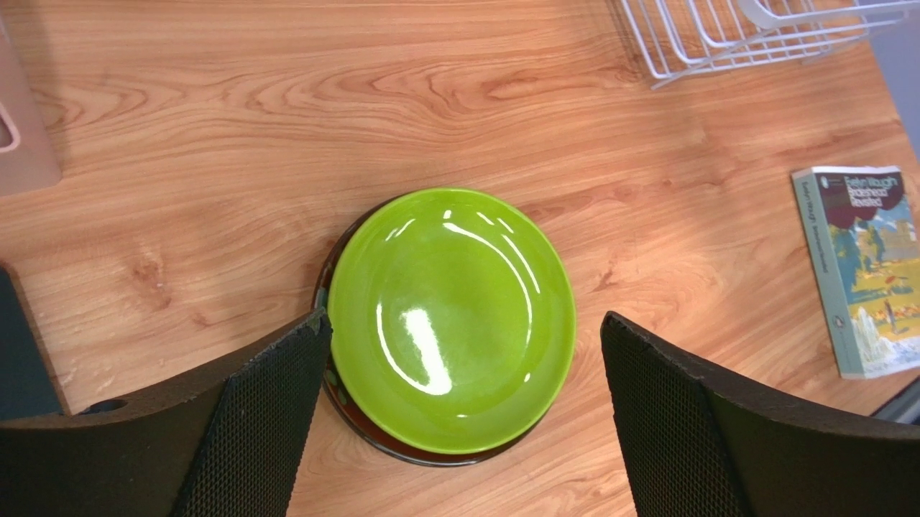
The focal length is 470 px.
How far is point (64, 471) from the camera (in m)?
0.052
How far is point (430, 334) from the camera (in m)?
0.271
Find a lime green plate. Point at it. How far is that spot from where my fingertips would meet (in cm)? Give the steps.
Where the fingertips would meet: pixel (464, 322), depth ≈ 14.9 cm
Lime green plate: pixel (451, 302), depth ≈ 28.1 cm
Forward = object depth − fingertip depth = 28.1 − 14.9 = 13.2 cm
Right of the fingertips ≈ -0.8 cm
Down from the fingertips ≈ 0.5 cm
Distance = √(forward² + right² + down²) = √(13.2² + (-0.8)² + 0.5²) = 13.2 cm
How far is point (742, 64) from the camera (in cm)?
42.1
